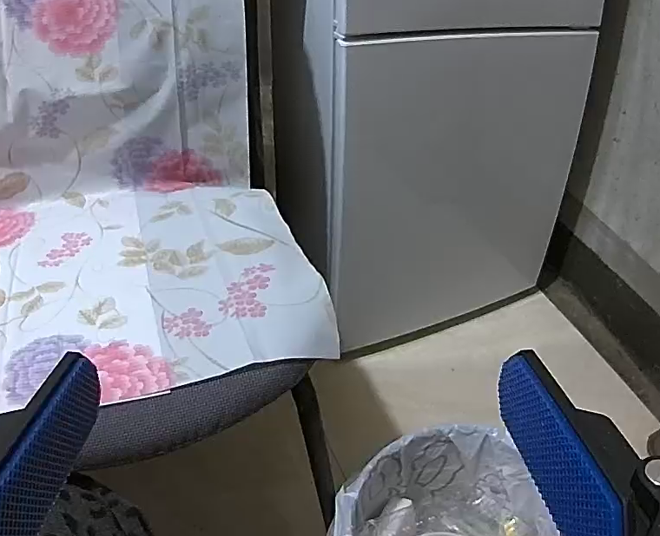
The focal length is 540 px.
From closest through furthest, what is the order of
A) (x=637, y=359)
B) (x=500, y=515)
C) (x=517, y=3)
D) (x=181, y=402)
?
(x=181, y=402), (x=500, y=515), (x=517, y=3), (x=637, y=359)

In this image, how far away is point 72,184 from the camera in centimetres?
62.9

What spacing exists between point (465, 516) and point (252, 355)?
0.418m

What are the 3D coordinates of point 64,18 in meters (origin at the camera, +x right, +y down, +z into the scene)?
(-0.312, -0.289, 0.523)

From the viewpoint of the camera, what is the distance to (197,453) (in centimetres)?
84.8

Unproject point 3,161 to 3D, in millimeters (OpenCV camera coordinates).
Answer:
(-413, -127, 576)

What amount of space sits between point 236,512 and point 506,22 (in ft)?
2.779

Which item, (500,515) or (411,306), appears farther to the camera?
(411,306)

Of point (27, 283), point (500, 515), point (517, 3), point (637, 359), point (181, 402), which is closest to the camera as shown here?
point (181, 402)

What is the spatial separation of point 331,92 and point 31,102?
15.70 inches

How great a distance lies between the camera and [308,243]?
927 mm

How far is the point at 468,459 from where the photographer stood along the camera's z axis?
60.6cm

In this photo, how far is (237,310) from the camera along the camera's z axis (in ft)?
1.508

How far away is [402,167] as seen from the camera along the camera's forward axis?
2.571 feet

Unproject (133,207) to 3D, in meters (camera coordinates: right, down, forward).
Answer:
(-0.238, -0.070, 0.614)

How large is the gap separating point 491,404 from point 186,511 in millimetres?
565

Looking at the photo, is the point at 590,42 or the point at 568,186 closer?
the point at 590,42

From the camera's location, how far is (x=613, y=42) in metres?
0.851

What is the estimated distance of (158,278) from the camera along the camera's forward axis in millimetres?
501

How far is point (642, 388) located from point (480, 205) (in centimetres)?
53.0

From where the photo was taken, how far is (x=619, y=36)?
83.2cm

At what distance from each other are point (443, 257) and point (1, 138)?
73.9 centimetres

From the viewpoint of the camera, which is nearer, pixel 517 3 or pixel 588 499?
pixel 588 499
